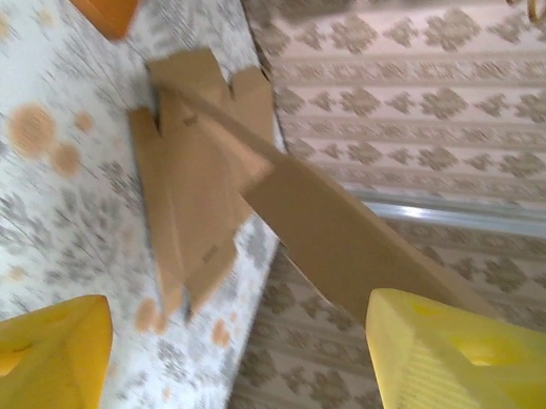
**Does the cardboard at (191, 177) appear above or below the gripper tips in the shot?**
Above.

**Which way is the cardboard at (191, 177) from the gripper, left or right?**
Left.

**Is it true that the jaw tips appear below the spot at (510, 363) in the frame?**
No.

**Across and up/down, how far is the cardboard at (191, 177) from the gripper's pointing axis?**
5.3 centimeters to the left, 17.0 centimeters down.

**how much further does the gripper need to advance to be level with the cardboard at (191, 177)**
38.7 centimeters.

